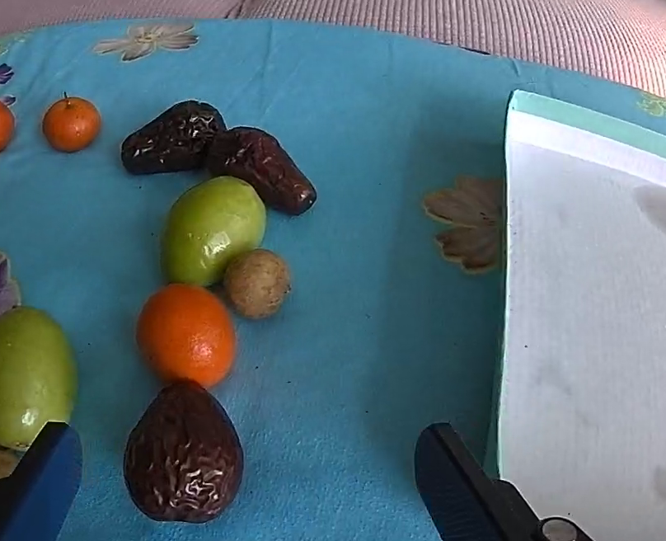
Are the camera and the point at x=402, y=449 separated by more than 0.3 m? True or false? False.
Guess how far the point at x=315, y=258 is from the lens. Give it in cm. About 20.9 cm.
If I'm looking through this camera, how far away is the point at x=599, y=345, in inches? About 7.2 in.
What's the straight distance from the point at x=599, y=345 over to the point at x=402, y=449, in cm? About 9.4 cm.
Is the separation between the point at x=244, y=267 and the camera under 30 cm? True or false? True.
